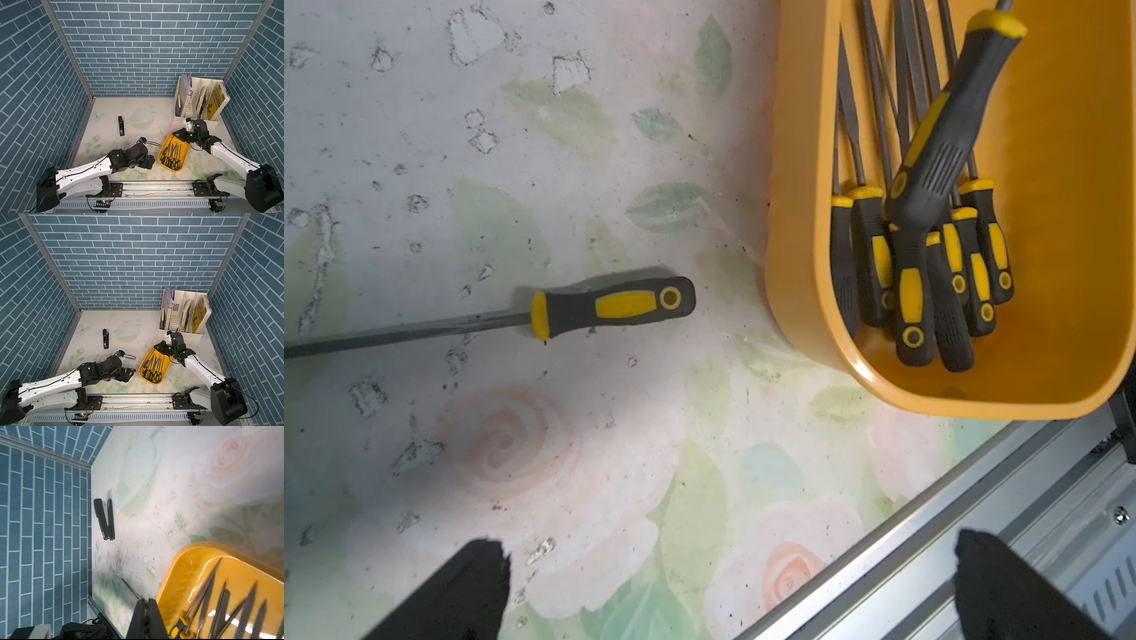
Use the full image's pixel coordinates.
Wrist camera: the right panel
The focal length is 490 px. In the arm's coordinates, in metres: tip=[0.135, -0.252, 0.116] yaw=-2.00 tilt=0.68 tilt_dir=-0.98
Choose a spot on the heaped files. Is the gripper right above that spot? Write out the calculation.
Heaped files: pixel (916, 265)
Where the gripper would land: (626, 418)
Gap right in the picture ~ 0.117 m
Gap up in the picture ~ 0.057 m
Picture right, in the arm's axes = (cos(yaw), sin(yaw)) = (cos(-2.00), sin(-2.00)) = (-0.416, -0.909)
Picture up, in the arm's axes = (-sin(yaw), cos(yaw)) = (0.909, -0.416)
Move = gap right * picture right + gap up * picture up = 0.117 * (-0.416, -0.909) + 0.057 * (0.909, -0.416) = (0.003, -0.130) m
Goal = tip + move = (0.135, -0.252) + (0.003, -0.130) = (0.138, -0.382) m
Length of the move = sqrt(0.003**2 + (-0.130)**2) = 0.130 m
Lined up (within 0.02 m)? 0.130 >= 0.02, so no
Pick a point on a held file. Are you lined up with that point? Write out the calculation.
Held file: pixel (954, 128)
Where the gripper would land: (626, 418)
Gap right in the picture ~ 0.110 m
Gap up in the picture ~ 0.104 m
Picture right, in the arm's axes = (cos(yaw), sin(yaw)) = (cos(-2.00), sin(-2.00)) = (-0.416, -0.909)
Picture up, in the arm's axes = (-sin(yaw), cos(yaw)) = (0.909, -0.416)
Move = gap right * picture right + gap up * picture up = 0.110 * (-0.416, -0.909) + 0.104 * (0.909, -0.416) = (0.049, -0.143) m
Goal = tip + move = (0.135, -0.252) + (0.049, -0.143) = (0.184, -0.395) m
Length of the move = sqrt(0.049**2 + (-0.143)**2) = 0.151 m
Lined up (within 0.02 m)? 0.151 >= 0.02, so no
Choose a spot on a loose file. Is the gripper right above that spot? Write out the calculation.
Loose file: pixel (573, 311)
Where the gripper would land: (626, 418)
Gap right in the picture ~ -0.022 m
Gap up in the picture ~ 0.039 m
Picture right, in the arm's axes = (cos(yaw), sin(yaw)) = (cos(-2.00), sin(-2.00)) = (-0.416, -0.909)
Picture up, in the arm's axes = (-sin(yaw), cos(yaw)) = (0.909, -0.416)
Move = gap right * picture right + gap up * picture up = -0.022 * (-0.416, -0.909) + 0.039 * (0.909, -0.416) = (0.045, 0.004) m
Goal = tip + move = (0.135, -0.252) + (0.045, 0.004) = (0.180, -0.248) m
Length of the move = sqrt(0.045**2 + 0.004**2) = 0.045 m
Lined up (within 0.02 m)? 0.045 >= 0.02, so no
